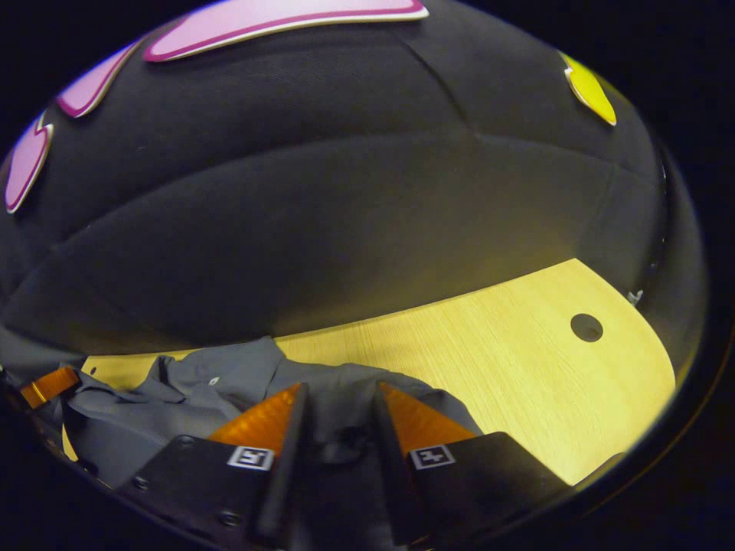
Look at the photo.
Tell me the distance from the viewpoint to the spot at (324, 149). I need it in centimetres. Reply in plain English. Seen from the camera, the spot at (324, 149) lies at a depth of 12.0 centimetres.
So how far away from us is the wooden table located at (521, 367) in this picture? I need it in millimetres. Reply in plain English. From the lens, the wooden table located at (521, 367) is about 213 millimetres away.
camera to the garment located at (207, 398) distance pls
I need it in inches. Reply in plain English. Measured from the camera, the garment located at (207, 398) is 8.2 inches away.
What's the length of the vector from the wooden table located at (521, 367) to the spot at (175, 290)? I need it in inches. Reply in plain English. A straight line from the wooden table located at (521, 367) to the spot at (175, 290) would be 14.2 inches long.
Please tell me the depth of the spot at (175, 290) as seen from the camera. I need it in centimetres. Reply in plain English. Along the camera's viewing axis, the spot at (175, 290) is 17.0 centimetres out.
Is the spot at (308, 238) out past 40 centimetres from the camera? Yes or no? No
